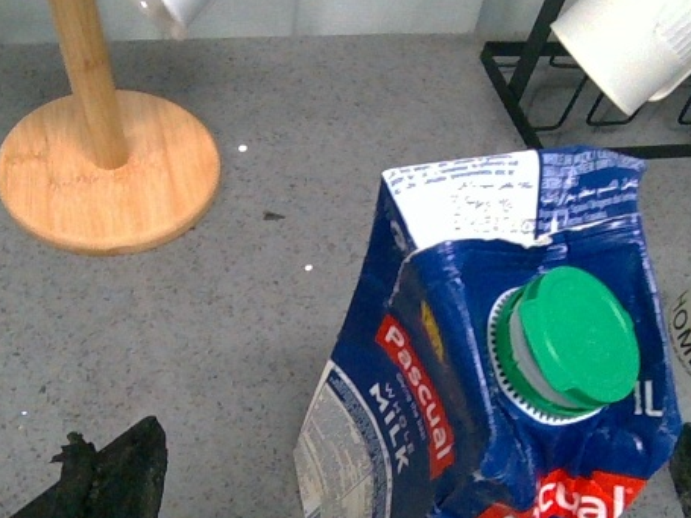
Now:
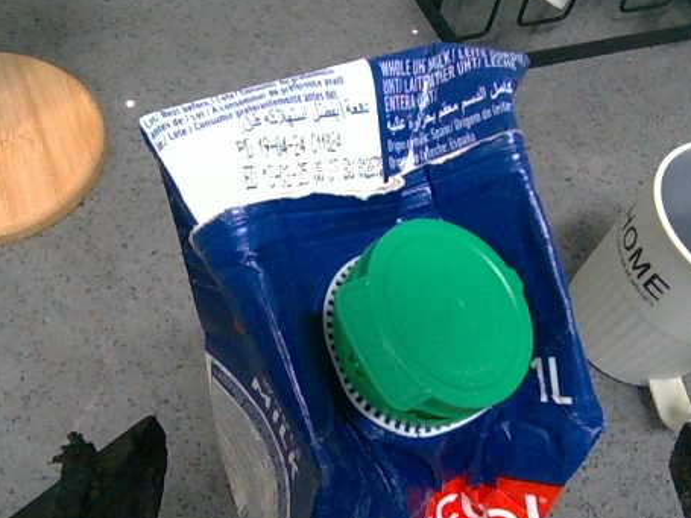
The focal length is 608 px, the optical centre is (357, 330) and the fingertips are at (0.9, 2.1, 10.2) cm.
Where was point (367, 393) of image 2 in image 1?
[519, 384]
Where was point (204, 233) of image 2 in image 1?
[424, 255]
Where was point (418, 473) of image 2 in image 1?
[539, 454]
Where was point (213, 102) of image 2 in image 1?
[434, 167]
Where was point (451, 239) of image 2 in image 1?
[588, 283]
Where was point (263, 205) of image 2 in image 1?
[466, 242]
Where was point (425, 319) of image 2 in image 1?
[572, 335]
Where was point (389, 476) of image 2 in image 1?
[524, 448]
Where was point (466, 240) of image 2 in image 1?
[597, 286]
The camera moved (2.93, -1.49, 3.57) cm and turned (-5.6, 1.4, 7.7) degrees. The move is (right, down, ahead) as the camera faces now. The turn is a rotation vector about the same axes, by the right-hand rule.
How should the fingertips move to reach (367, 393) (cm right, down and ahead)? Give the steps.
Same point in image 1: (519, 384)
Lens distortion: small
Corrected for the turn = (519, 384) rotated by (5.6, -1.4, -7.7) degrees = (505, 303)
Shift in x = 505 − 367 = 138 px
Pixels from centre = 505 − 357 = 148 px
Depth = (focal length × move right − pixels from centre × move ahead) ÷ shift = (608 × 2.93 − 148 × 3.57) ÷ 138 = (1781.44 − 528.36) ÷ 138 = 1253.08 ÷ 138 = 9.1 cm
Right of the camera = (x − centre x) × depth ÷ focal length = (367 − 357) × 9.1 ÷ 608 = 0.1 cm
Down from the camera = (y − centre y) × depth ÷ focal length = (393 − 330) × 9.1 ÷ 608 = 0.9 cm
From the fingertips = (right, down, depth) − fingertips = (0.1, 0.9, 9.1) − (0.9, 2.1, 10.2) = (-0.8, -1.2, -1.1) cm
Between the fingers? maybe
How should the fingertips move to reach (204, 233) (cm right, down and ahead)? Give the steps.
Same point in image 1: (424, 255)
Lens distortion: small
Corrected for the turn = (424, 255) rotated by (5.6, -1.4, -7.7) degrees = (395, 187)
Shift in x = 395 − 204 = 191 px
Pixels from centre = 395 − 357 = 38 px
Depth = (focal length × move right − pixels from centre × move ahead) ÷ shift = (608 × 2.93 − 38 × 3.57) ÷ 191 = (1781.44 − 135.66) ÷ 191 = 1645.78 ÷ 191 = 8.6 cm
Right of the camera = (x − centre x) × depth ÷ focal length = (204 − 357) × 8.6 ÷ 608 = -2.2 cm
Down from the camera = (y − centre y) × depth ÷ focal length = (233 − 330) × 8.6 ÷ 608 = -1.4 cm
From the fingertips = (right, down, depth) − fingertips = (-2.2, -1.4, 8.6) − (0.9, 2.1, 10.2) = (-3.1, -3.5, -1.6) cm
Between the fingers? no
